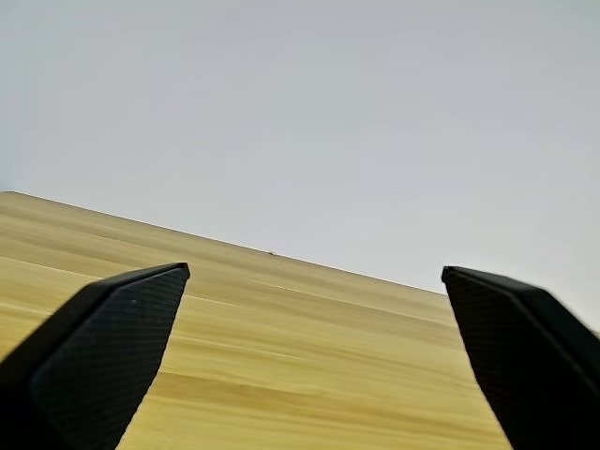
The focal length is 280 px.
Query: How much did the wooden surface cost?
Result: Can't tell from the photo
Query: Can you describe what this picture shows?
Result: Two black, ridged gripper fingers reach in from the lower corners over a bare, light wood-grain surface, with a plain pale grey-white background behind it.
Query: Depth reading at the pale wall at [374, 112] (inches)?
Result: 28 inches.
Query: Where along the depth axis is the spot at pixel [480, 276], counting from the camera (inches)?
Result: 3 inches.
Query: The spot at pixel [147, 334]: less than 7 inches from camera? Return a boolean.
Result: True
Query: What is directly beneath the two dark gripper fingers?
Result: A wood-grain surface
